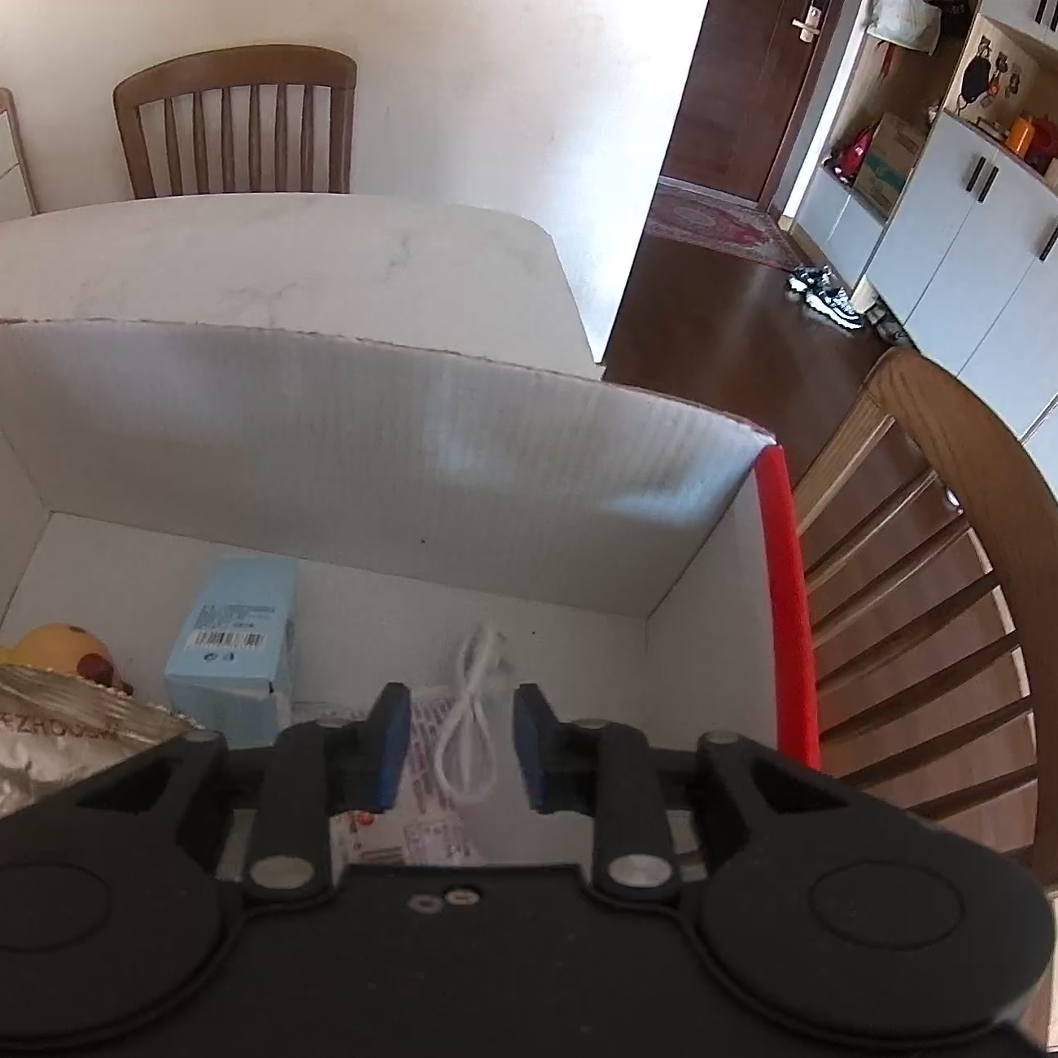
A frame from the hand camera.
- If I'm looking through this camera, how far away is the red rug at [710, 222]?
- about 2106 mm
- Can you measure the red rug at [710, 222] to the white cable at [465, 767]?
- about 2619 mm
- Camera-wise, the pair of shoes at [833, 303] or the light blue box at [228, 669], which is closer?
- the light blue box
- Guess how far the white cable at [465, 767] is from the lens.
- about 201 mm
